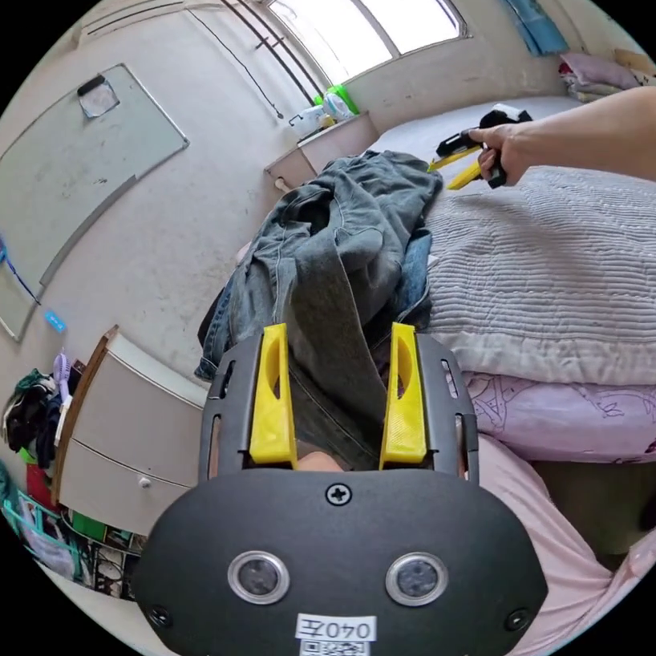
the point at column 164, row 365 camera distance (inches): 43.2
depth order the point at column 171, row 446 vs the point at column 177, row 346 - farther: point at column 177, row 346
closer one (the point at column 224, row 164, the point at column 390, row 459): point at column 390, row 459
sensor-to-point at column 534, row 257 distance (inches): 9.4
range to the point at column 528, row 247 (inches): 10.1
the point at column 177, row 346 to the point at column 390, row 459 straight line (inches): 55.3
